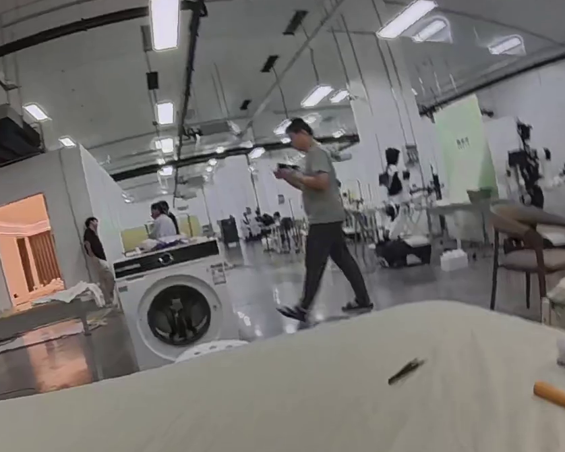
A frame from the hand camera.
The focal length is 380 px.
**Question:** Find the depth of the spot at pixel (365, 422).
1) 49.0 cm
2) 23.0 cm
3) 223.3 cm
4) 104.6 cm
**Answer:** 1) 49.0 cm

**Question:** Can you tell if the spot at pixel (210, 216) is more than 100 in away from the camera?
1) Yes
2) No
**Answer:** 1) Yes

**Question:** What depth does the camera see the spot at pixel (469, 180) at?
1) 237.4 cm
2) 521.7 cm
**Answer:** 2) 521.7 cm

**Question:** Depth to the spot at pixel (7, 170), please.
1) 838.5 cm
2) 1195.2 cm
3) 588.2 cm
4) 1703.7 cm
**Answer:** 3) 588.2 cm

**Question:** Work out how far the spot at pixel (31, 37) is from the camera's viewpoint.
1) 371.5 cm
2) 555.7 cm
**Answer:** 1) 371.5 cm

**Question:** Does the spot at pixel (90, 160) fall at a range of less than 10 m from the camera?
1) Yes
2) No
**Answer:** 1) Yes

